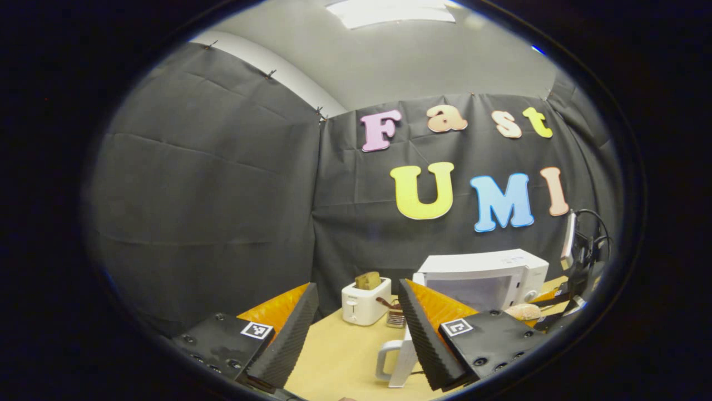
From the viewpoint of this photo, the microwave at pixel (500, 268) is 14.0 inches away.
From the viewpoint of this photo, the white toaster at pixel (365, 303) is 20.3 inches away.
From the viewpoint of this photo, the spot at pixel (380, 176) is 39.8 inches away.
From the viewpoint of this photo, the spot at pixel (320, 186) is 43.7 inches away.
